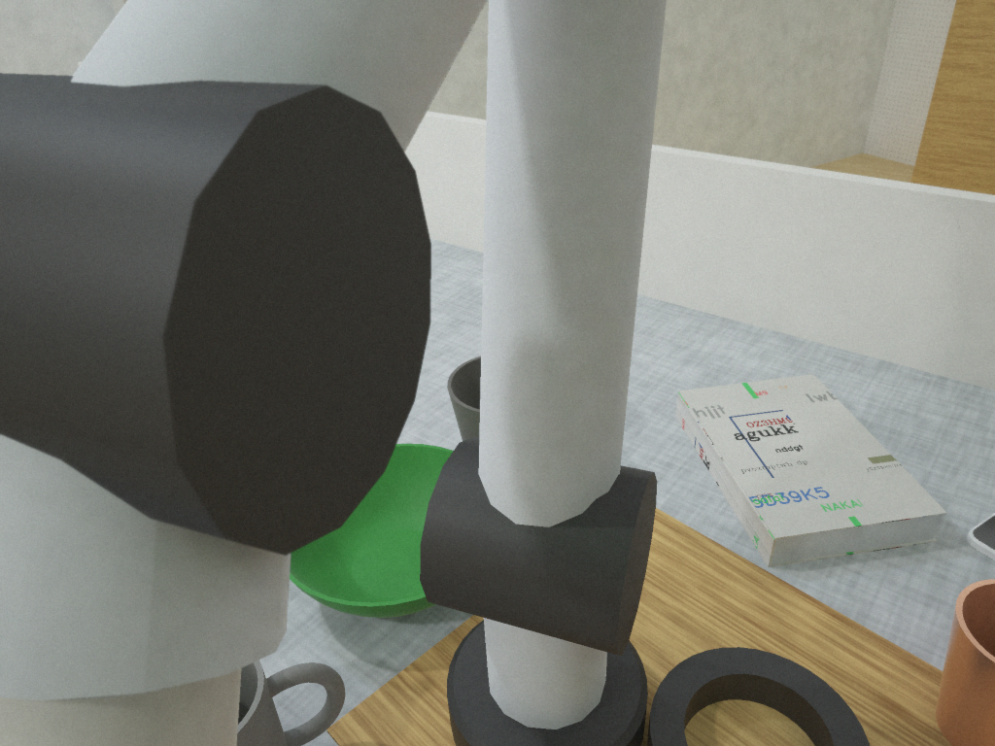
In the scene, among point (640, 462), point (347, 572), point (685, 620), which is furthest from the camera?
point (640, 462)

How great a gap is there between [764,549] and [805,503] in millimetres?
46

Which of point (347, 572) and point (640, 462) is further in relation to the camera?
point (640, 462)

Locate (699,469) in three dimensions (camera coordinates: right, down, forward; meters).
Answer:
(0.167, 0.080, 0.625)

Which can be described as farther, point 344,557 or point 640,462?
point 640,462

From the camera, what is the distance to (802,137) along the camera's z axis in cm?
363.8

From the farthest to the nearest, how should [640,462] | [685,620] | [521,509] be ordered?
[640,462] → [685,620] → [521,509]

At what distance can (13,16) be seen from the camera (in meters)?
1.935

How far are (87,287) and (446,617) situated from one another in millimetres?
438

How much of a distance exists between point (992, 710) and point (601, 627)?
0.220 meters

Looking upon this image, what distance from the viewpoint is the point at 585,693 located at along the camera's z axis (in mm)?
389

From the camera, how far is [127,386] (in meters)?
0.108

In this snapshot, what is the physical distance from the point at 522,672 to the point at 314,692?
0.160 m

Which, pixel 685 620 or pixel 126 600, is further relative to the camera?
pixel 685 620

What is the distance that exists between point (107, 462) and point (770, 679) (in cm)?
41.0

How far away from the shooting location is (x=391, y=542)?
564mm

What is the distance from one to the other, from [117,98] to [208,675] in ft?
0.328

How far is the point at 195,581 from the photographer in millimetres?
132

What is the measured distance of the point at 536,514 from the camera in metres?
0.327

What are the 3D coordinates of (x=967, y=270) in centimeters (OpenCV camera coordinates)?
(41.7, -9.1, 67.1)

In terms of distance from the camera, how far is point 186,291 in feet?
0.345

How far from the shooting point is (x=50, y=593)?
0.121 meters

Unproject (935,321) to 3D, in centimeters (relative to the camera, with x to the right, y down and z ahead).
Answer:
(40.9, -4.9, 70.7)
